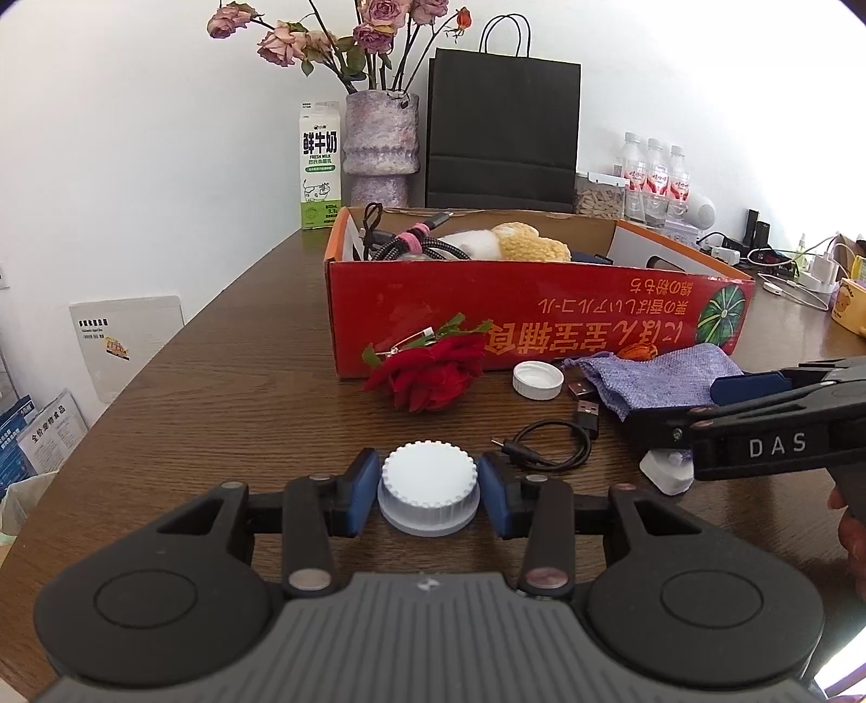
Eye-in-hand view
The black paper bag located at (500, 115) from the red cardboard box located at (669, 296), distance? Give it in inches. A rough figure will do.
Answer: 20 inches or so.
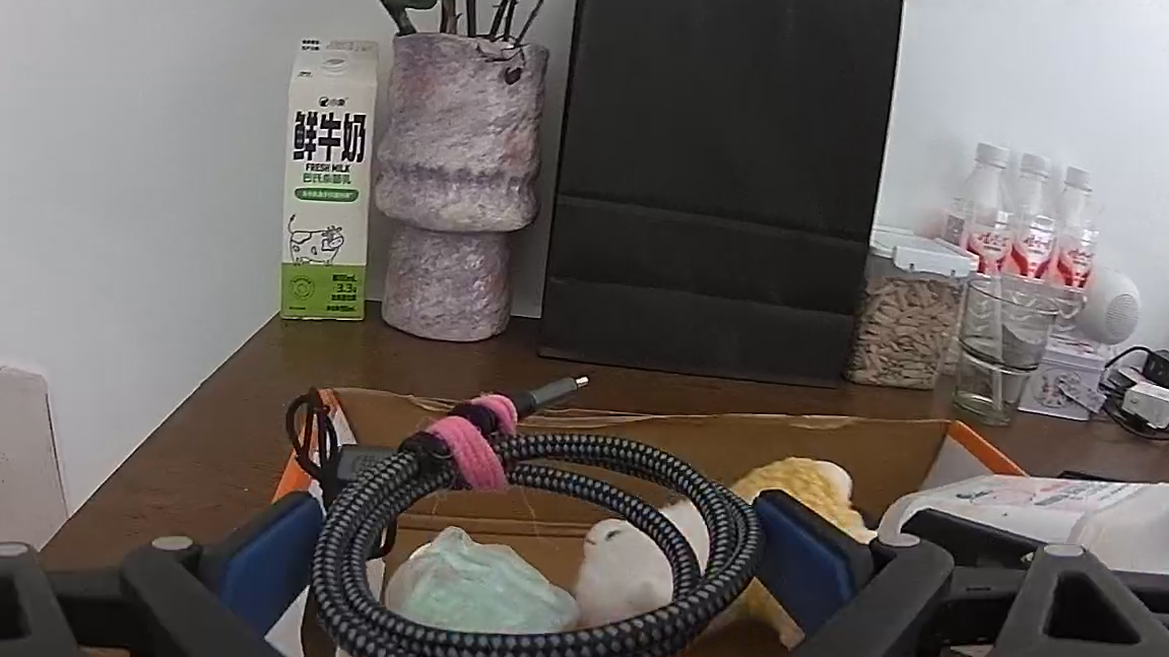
The milk carton located at (327, 145) from the black paper bag located at (727, 100), distance? Give it in inches. A rough figure will do.
Answer: 12 inches or so.
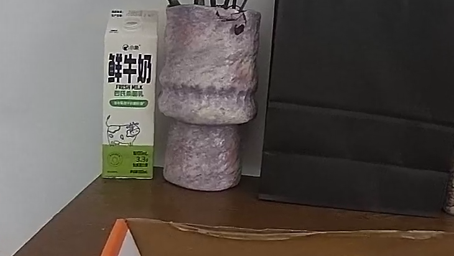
The black paper bag located at (371, 40) from the milk carton located at (132, 31), distance? Give it in inches. A rough figure will do.
Answer: 12 inches or so.
